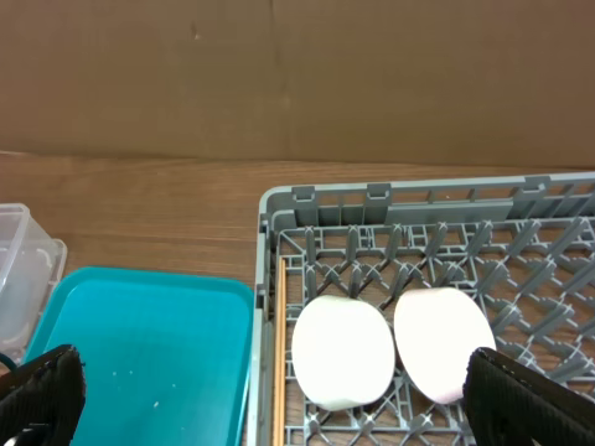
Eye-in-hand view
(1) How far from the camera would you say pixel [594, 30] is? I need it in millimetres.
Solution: 452 mm.
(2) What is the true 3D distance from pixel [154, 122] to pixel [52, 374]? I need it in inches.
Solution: Roughly 24.7 in in a straight line.
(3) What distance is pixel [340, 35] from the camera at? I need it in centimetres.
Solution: Its depth is about 48.6 cm.
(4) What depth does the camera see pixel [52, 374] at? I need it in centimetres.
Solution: Estimated at 8.0 cm.
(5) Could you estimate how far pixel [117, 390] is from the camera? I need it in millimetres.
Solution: The camera is 490 mm from pixel [117, 390].
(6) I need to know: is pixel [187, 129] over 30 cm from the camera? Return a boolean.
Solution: true
